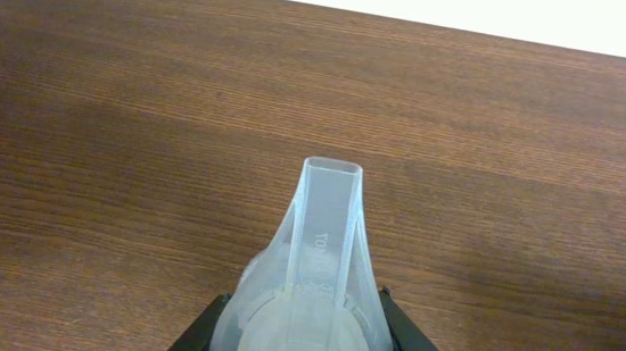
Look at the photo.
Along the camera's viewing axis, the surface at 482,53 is 33.6cm out.
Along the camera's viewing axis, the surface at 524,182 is 27.8cm out.
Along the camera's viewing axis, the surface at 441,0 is 32.6cm out.
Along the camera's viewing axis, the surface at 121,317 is 21.4cm out.
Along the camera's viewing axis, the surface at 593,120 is 31.1cm out.
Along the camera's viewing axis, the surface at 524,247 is 25.4cm out.
